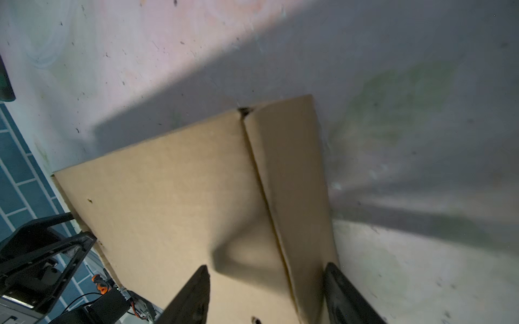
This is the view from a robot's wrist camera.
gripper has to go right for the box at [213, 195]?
no
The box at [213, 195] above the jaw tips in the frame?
yes
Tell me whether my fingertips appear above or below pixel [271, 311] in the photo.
above
